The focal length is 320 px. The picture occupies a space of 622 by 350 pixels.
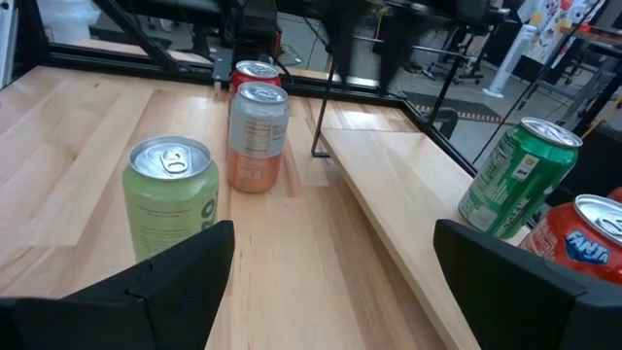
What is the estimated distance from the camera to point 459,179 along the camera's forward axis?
0.44 meters

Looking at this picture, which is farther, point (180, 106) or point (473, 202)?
point (180, 106)

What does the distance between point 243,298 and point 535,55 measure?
466.1cm

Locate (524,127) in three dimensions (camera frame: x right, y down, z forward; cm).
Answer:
(19.7, -4.5, 28.7)

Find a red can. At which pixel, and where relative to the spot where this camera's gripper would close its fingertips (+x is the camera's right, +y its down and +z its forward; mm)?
[588,238], offset (138, 14, 56)

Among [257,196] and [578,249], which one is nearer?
[578,249]

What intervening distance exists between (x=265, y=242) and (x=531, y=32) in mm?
4672

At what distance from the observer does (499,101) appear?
152.51 inches

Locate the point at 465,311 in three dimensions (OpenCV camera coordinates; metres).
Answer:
(0.045, 0.039, 0.090)

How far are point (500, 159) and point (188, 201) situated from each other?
11.17 inches

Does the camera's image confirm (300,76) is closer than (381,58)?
No

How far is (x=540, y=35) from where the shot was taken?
363.1 cm

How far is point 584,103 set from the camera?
3131 mm

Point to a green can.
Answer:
(520,180)

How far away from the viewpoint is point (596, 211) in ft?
0.58

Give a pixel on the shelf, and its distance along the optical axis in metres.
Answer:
(408, 195), 0.380 metres

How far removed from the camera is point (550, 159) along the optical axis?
27.4 cm

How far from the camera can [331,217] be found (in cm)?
39.2

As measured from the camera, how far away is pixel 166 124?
0.48 meters

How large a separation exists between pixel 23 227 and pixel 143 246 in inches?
5.87
